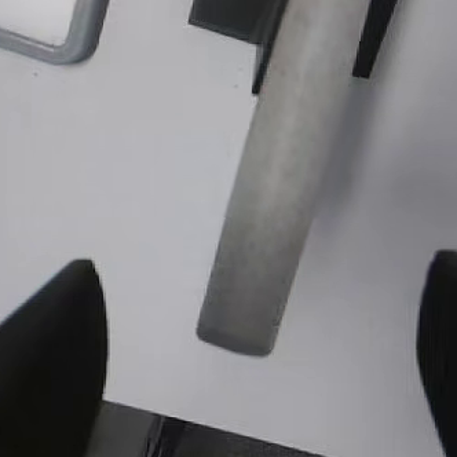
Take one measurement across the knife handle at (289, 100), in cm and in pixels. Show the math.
Actual size ~ 1.9 cm
Edges: (259, 92), (342, 116)
Size in the image = sqrt((342 - 259)**2 + (116 - 92)**2) = 86 px
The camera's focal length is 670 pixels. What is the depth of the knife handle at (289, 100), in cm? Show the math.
Distance from the camera = focal length * actual size / size in the image = 670 * 1.9 / 86 = 14.8 cm
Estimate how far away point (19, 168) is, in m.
0.292
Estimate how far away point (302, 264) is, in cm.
30.7
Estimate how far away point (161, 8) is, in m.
0.274
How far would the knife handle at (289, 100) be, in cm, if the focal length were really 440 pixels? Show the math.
Distance from the camera = focal length * actual size / size in the image = 440 * 1.9 / 86 = 9.7 cm
